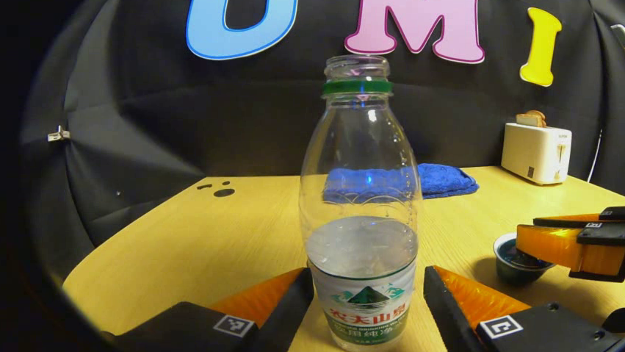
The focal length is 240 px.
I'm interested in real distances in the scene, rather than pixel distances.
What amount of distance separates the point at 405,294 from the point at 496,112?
0.610 m

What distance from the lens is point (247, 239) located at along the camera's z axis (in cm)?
35.1

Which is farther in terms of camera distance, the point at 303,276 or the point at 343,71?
the point at 303,276

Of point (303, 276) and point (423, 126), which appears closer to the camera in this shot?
point (303, 276)

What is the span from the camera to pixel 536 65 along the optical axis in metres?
0.354

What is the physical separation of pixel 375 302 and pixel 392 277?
0.068 ft

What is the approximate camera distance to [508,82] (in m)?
0.402

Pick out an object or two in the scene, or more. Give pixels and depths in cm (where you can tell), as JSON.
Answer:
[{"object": "teacup", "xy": [514, 261], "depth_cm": 15.6}, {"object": "water bottle", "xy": [362, 219]}, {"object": "tabletop", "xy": [209, 241], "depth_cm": 34.6}]

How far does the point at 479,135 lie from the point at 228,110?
0.648 m

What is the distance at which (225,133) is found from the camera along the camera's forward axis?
56.5 cm

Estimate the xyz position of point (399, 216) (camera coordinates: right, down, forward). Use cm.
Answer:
(3.7, 2.0, 9.4)

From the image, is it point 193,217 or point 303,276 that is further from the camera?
point 193,217

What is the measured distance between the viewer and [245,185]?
1.896 feet

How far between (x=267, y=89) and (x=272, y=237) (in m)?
0.358

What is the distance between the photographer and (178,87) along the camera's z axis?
0.508m

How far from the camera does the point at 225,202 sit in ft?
1.601

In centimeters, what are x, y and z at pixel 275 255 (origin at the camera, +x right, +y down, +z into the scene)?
(-5.6, 12.3, 30.8)

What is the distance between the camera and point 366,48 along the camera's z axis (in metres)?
0.425
